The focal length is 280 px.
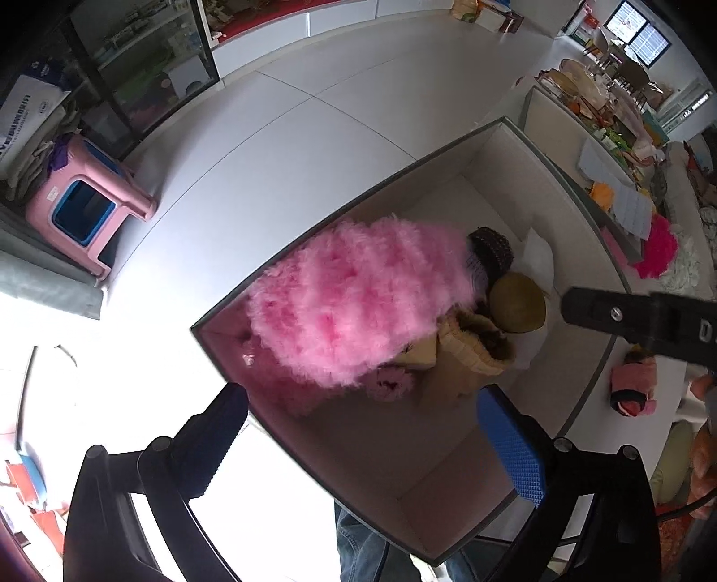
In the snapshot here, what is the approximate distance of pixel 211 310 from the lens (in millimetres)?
123

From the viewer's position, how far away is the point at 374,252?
12.4cm

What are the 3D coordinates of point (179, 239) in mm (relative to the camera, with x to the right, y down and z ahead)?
(-617, -230, 770)

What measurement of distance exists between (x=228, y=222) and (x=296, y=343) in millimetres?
836

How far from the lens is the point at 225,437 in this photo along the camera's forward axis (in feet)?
0.265

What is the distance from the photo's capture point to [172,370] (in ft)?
2.343

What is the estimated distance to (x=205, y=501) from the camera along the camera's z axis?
66.6 centimetres

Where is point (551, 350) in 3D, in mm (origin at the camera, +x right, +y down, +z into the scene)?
(192, 44, 228)

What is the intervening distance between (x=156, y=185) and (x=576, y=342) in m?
1.279

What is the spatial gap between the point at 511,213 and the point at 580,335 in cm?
14.4

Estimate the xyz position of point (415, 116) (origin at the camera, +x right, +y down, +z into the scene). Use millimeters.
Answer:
(229, -805, 944)

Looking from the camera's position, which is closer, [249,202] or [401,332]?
[401,332]

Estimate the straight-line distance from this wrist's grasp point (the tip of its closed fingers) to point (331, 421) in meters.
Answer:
0.102

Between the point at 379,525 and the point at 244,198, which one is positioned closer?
the point at 379,525

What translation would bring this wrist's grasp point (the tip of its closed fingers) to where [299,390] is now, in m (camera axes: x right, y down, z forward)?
(-0.035, 0.013, 0.019)

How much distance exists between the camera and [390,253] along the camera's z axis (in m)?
0.123

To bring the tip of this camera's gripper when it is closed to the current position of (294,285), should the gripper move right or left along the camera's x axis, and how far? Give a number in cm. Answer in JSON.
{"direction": "left", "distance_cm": 3.1}

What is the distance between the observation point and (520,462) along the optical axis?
6.7 cm

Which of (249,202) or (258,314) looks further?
(249,202)

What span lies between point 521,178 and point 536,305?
12.3 cm

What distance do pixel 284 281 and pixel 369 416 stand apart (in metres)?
0.141

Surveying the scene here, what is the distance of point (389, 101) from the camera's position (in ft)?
3.115

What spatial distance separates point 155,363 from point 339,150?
97.1 cm

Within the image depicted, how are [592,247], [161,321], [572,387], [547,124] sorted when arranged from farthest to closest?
[161,321], [547,124], [592,247], [572,387]

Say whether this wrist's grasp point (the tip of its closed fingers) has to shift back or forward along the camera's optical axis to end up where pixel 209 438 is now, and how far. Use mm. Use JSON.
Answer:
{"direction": "back", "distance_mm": 60}

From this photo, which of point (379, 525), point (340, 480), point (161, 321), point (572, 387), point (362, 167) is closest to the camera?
point (379, 525)

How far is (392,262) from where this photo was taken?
0.121 meters
